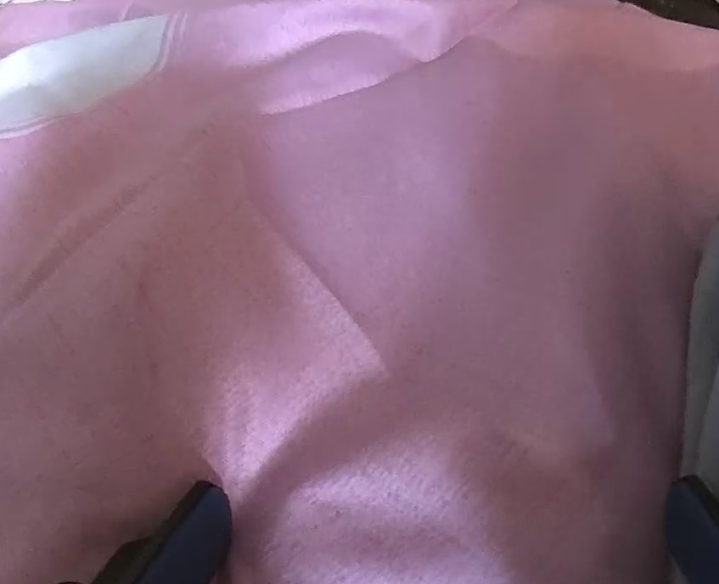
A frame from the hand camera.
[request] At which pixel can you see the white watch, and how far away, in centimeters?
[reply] I can't spot any white watch.
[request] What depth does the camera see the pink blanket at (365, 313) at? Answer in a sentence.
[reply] The depth is 13.2 cm.
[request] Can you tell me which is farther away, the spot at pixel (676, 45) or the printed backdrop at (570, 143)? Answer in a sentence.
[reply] I can't spot any printed backdrop.
